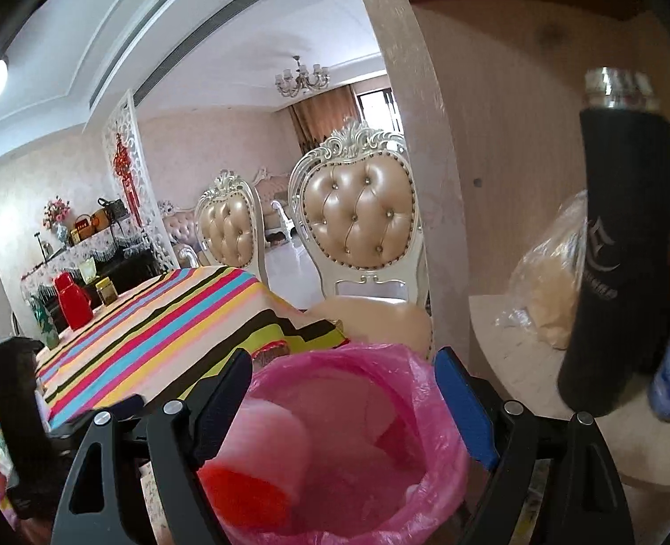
**Point [454, 261] vs point [477, 177], which is nearer the lens?**
Comparing point [454, 261] with point [477, 177], the nearer to the camera is point [477, 177].

**Which is the more distant of point [451, 390] and point [444, 122]?**
Between point [451, 390] and point [444, 122], the object deeper in the scene is point [444, 122].

**Is the separation between point [291, 395] and the camera under 0.17 metres? Write 1 for yes and 0 for no.**
0

**At what distance from the camera does point [268, 163] appear?**
In this image, the depth of point [268, 163] is roughly 4.830 metres.

**Find the distance between point [111, 284] and the camera.**
From the look of it, point [111, 284] is 0.896 metres from the camera.

